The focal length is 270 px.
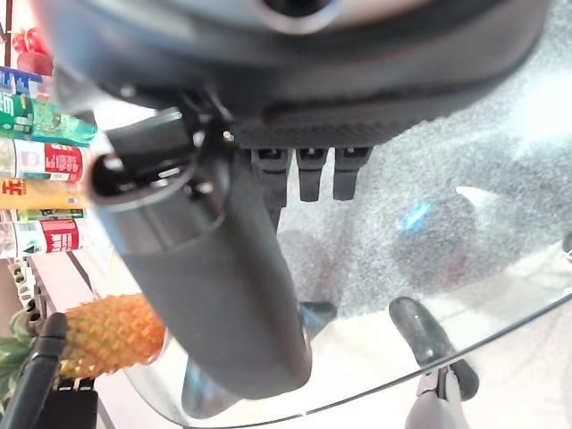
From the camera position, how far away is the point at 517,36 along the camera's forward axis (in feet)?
0.14

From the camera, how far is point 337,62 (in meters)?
0.04

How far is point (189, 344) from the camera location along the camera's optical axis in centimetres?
7.0

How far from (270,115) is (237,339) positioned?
5.5 cm

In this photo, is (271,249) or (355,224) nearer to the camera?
(271,249)

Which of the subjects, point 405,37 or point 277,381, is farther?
point 277,381

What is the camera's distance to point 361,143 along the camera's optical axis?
0.222 feet

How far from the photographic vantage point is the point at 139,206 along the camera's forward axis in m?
0.05

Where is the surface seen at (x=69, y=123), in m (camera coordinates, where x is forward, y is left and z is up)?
(0.420, 0.337, 0.152)

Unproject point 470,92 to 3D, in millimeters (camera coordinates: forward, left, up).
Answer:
(51, -35, 24)

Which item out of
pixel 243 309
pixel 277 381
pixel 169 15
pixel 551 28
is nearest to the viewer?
pixel 169 15

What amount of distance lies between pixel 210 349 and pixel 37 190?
49.6 centimetres

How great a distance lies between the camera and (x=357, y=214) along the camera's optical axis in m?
0.49

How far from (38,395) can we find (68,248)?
1.027 feet

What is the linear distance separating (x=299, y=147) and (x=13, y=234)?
52.9 centimetres

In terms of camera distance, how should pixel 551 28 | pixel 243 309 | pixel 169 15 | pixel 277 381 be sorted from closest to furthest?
pixel 169 15
pixel 243 309
pixel 277 381
pixel 551 28

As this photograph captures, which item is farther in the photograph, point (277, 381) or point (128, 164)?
point (277, 381)

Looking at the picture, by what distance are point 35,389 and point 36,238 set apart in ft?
1.03

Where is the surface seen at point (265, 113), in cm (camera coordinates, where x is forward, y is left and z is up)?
(5.2, 0.4, 2.1)

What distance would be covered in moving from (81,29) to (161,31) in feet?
0.04

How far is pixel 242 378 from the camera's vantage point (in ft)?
0.27

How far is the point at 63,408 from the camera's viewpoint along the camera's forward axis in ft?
0.68

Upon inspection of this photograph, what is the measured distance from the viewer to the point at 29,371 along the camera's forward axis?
20.0 centimetres
